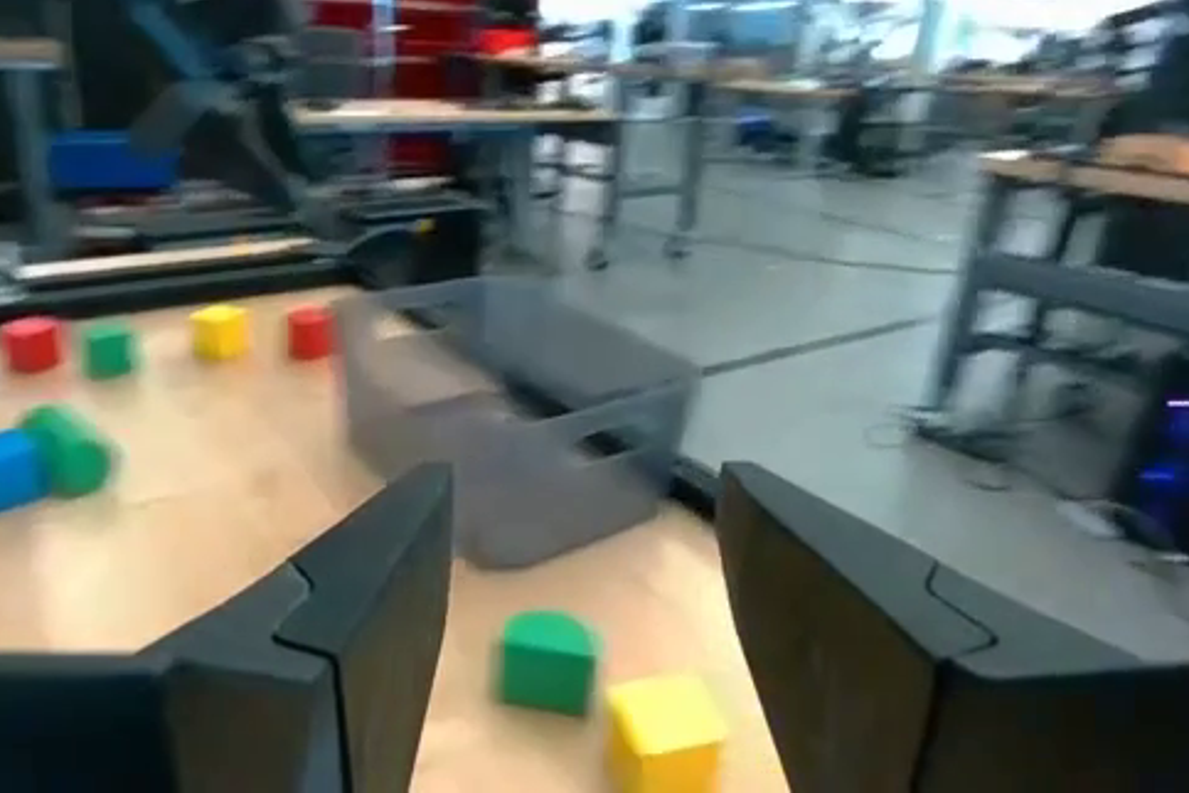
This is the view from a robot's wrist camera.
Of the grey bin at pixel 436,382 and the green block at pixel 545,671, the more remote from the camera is the grey bin.
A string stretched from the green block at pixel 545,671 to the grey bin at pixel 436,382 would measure 11.9 in.
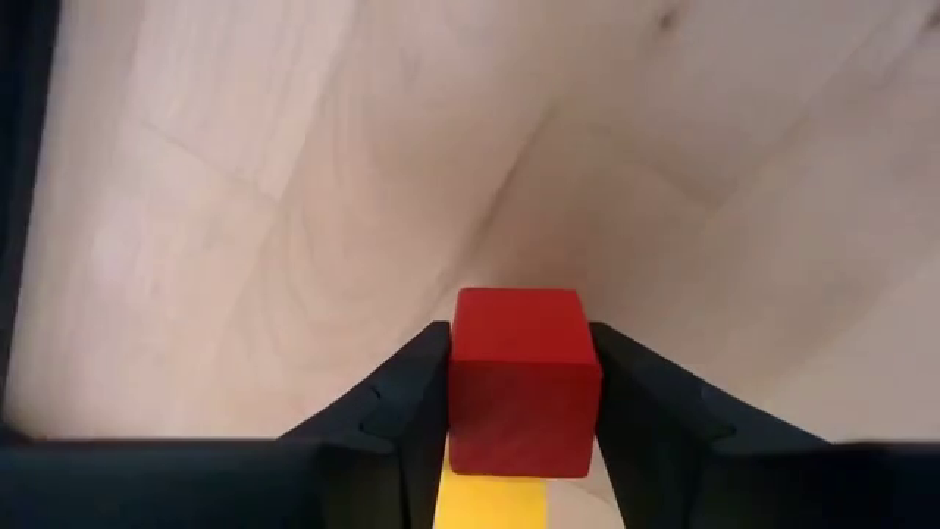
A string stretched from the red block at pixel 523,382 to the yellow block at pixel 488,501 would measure 1.4 in.
